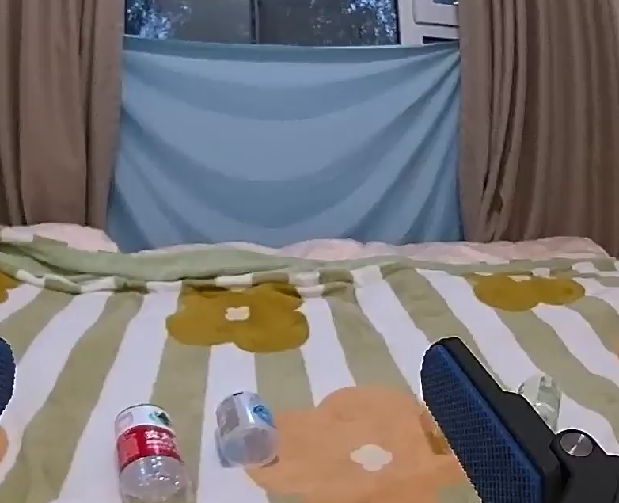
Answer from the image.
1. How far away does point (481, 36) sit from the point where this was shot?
About 1223 mm
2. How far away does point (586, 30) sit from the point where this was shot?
About 1268 mm
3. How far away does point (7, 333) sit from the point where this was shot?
About 613 mm
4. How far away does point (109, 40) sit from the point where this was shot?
About 1071 mm
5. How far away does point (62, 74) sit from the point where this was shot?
About 1010 mm
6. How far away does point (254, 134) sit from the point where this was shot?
About 1342 mm
